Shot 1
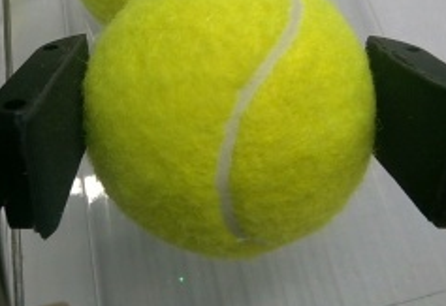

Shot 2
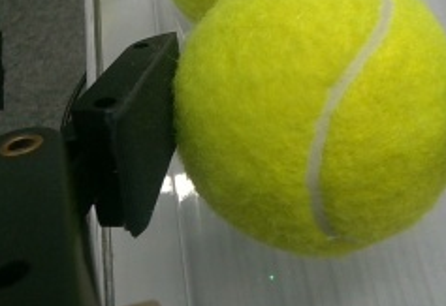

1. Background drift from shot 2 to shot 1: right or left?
Left.
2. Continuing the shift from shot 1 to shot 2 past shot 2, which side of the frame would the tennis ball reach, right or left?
Right.
